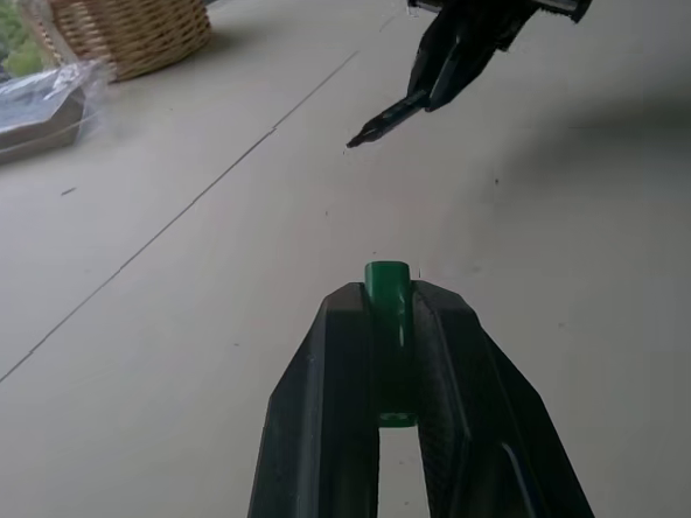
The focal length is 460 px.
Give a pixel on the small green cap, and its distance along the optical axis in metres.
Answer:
[388,319], 0.089 metres

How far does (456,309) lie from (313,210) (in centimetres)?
19.8

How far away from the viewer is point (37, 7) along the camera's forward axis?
47.4 centimetres

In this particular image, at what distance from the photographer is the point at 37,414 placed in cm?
19.1

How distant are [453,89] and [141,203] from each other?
21.1 centimetres

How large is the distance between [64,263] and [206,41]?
1.332ft

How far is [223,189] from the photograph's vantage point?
304 millimetres

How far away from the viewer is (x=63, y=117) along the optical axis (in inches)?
16.17

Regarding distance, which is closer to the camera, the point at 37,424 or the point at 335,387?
the point at 335,387

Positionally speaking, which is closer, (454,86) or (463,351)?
(463,351)

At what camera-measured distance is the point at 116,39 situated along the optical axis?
19.28 inches

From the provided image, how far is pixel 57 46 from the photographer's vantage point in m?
0.498

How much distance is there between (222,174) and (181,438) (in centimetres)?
19.5

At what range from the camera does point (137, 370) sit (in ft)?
0.657

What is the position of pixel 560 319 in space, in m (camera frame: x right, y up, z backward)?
(0.091, -0.026, -0.194)

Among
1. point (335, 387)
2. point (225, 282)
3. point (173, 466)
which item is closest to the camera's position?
point (335, 387)

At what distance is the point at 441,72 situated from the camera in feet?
0.820

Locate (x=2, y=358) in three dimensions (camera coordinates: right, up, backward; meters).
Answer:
(-0.165, -0.048, -0.218)
